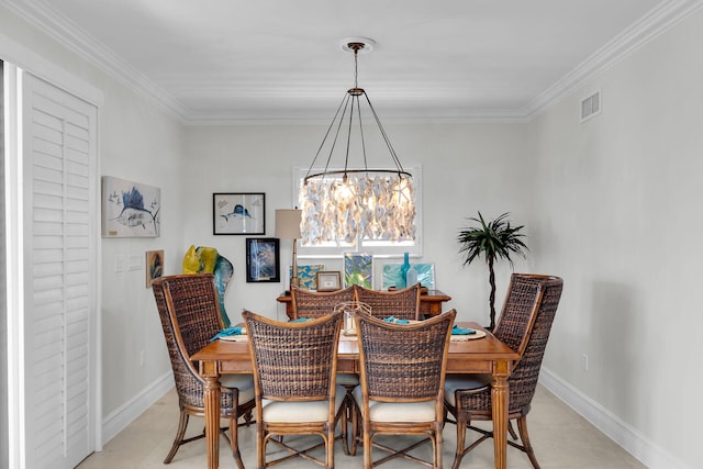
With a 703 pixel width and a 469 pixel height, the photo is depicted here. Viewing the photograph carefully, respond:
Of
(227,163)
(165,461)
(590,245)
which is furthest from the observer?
(227,163)

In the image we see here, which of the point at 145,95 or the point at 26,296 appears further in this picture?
the point at 145,95

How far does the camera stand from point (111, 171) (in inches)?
147

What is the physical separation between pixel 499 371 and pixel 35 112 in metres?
2.80

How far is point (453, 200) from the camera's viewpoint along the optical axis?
5.44m

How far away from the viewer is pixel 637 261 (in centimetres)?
336

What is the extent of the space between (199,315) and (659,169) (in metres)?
2.90

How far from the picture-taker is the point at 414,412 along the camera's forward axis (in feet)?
9.14

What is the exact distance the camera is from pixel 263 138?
5.46 meters

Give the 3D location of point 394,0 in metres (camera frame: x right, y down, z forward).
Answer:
(0.23, -1.24, 2.87)

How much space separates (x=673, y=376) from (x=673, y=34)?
74.4 inches

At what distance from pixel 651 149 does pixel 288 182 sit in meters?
3.30

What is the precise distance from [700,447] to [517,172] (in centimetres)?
318

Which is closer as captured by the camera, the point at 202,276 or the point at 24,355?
the point at 24,355

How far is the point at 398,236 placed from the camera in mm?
3213

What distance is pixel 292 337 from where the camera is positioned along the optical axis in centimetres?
265

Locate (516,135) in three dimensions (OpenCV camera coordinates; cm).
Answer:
(166, -99, 544)

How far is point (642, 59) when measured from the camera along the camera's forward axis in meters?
3.34

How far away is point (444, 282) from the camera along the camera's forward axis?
17.8 feet

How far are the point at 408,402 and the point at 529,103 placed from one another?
11.4 ft

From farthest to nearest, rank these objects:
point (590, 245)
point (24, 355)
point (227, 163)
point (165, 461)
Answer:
point (227, 163), point (590, 245), point (165, 461), point (24, 355)

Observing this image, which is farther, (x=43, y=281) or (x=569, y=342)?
(x=569, y=342)

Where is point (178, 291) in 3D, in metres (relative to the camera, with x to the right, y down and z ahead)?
(-1.04, 0.34, 3.26)
